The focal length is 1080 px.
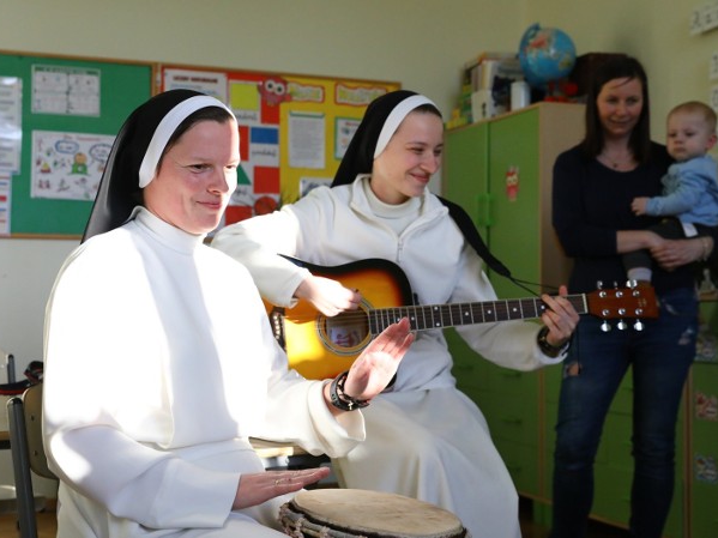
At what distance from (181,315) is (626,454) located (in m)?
3.11

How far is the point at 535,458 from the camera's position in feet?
17.5

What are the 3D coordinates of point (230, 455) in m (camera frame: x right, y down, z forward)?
(-0.24, 0.35, 2.05)

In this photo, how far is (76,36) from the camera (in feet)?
19.1

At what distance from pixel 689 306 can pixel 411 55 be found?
329cm

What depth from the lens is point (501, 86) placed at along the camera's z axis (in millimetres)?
5924

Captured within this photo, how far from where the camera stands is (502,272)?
3.11 meters

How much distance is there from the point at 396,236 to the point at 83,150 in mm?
3131

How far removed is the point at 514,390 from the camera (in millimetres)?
5502

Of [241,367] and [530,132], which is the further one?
[530,132]

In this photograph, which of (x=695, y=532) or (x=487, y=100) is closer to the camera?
(x=695, y=532)

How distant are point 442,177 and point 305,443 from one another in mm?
4218

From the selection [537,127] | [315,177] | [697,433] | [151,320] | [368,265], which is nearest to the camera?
[151,320]

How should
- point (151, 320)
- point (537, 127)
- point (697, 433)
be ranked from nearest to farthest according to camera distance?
point (151, 320)
point (697, 433)
point (537, 127)

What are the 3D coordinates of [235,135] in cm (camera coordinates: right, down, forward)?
(-25, -27, 217)

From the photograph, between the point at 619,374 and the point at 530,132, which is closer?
the point at 619,374

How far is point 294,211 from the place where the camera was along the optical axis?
3205mm

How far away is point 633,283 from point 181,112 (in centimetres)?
163

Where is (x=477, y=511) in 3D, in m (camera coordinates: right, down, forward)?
(0.31, 0.62, 2.78)

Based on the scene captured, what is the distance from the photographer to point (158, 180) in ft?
6.90

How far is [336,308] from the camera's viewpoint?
2.93 metres

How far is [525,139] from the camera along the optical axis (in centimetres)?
538

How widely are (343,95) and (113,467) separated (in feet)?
15.4
